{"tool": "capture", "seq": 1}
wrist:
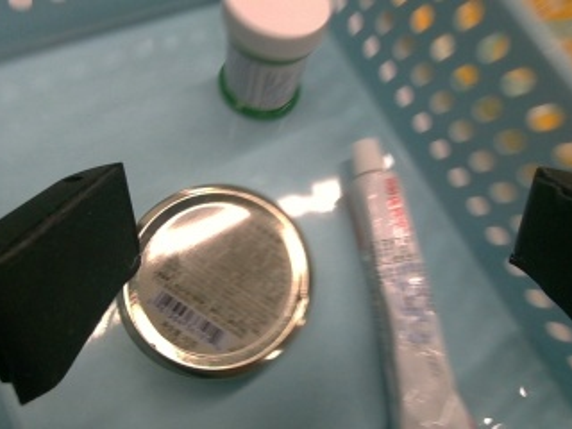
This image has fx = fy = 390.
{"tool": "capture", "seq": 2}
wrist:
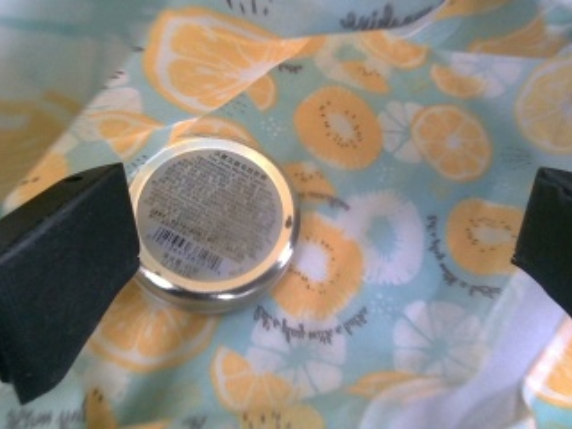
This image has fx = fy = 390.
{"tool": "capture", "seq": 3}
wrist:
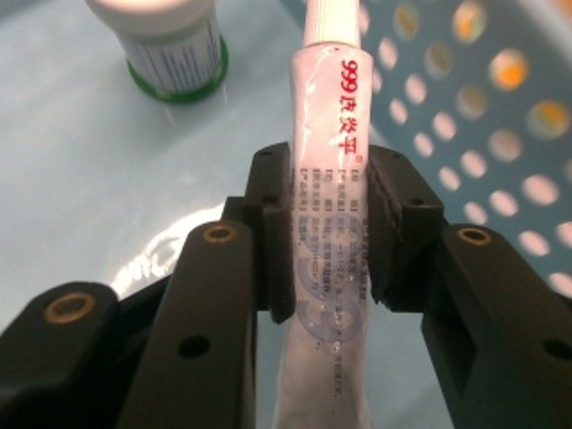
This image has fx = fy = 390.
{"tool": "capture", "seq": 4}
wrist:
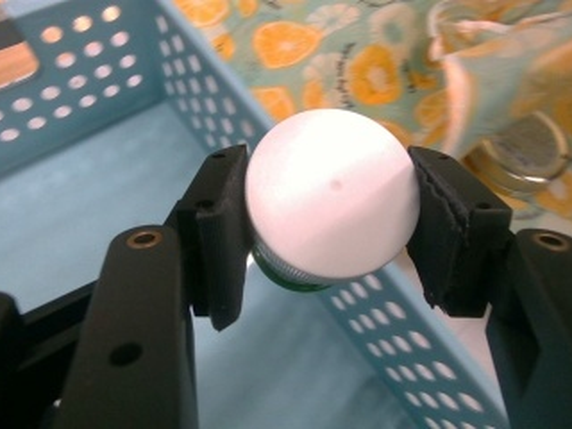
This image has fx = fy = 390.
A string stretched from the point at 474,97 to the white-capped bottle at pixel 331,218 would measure 0.141 meters.
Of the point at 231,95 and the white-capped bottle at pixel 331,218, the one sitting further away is the point at 231,95.
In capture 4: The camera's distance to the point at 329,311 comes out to 0.220 meters.
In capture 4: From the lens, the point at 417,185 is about 0.085 meters away.
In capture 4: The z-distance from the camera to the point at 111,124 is 0.250 meters.
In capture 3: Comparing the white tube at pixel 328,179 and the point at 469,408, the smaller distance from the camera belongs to the point at 469,408.
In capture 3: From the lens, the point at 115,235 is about 0.148 meters away.
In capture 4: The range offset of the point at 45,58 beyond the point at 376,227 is 0.117 meters.
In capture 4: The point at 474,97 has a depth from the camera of 0.180 meters.
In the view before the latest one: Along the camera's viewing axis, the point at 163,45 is 0.122 meters out.
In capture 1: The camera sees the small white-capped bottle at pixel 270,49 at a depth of 0.142 meters.
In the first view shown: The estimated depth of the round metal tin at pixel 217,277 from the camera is 0.139 meters.
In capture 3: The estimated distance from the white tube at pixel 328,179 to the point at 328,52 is 0.028 meters.
